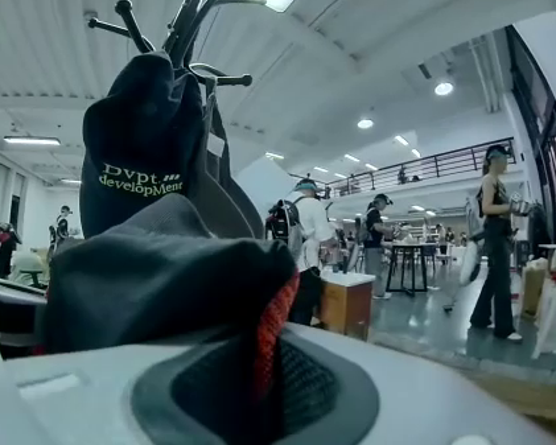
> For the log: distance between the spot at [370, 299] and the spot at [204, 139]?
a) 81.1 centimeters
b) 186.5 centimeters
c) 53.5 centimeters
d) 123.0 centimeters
b)
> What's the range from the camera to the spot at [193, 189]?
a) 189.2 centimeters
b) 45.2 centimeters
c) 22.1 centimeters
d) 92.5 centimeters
c)
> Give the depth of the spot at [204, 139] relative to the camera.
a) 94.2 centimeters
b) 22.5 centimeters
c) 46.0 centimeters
b)
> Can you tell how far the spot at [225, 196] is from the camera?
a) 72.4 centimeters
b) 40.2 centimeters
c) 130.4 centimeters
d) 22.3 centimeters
d)
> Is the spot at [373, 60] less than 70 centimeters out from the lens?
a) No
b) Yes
a)
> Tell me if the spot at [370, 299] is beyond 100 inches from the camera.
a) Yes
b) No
b)
